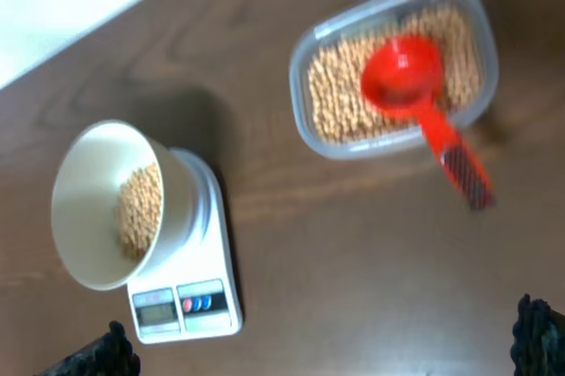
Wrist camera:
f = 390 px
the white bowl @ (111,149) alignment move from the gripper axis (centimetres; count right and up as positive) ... [-22.4, -4.3]
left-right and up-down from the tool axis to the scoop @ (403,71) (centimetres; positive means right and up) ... [7.3, 4.5]
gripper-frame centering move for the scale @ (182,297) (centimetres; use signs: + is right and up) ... [-15.0, -20.0]
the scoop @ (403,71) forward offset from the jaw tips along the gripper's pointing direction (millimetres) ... 261
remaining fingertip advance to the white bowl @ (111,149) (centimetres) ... 33.9
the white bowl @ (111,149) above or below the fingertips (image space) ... above
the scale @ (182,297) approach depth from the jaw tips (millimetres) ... 284
